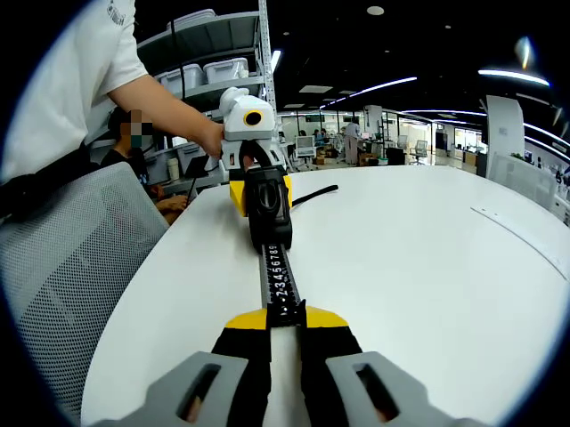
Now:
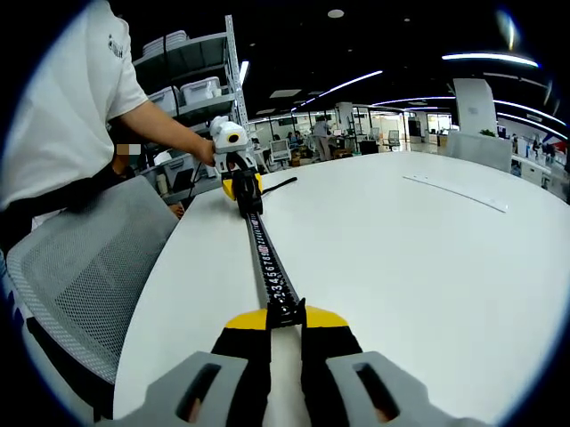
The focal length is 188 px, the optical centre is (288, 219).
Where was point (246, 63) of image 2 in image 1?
[278, 52]
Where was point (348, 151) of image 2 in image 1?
[374, 156]
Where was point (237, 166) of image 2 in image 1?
[256, 163]
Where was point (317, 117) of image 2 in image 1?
[345, 118]
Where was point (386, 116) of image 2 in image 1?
[414, 125]
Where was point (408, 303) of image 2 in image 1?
out of view
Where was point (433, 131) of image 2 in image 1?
[459, 146]
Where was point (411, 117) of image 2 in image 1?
[438, 129]
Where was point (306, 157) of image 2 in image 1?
[331, 156]
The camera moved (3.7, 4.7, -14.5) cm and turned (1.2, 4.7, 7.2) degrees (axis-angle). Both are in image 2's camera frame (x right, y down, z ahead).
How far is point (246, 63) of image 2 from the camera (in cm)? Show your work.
Match in image 1: (278, 52)
Lens distortion: too large to triangulate
Depth by eye ≈ 249.0 cm
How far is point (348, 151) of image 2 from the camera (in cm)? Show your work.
Match in image 1: (374, 156)
Lens distortion: too large to triangulate
Depth by eye ≈ 451.0 cm
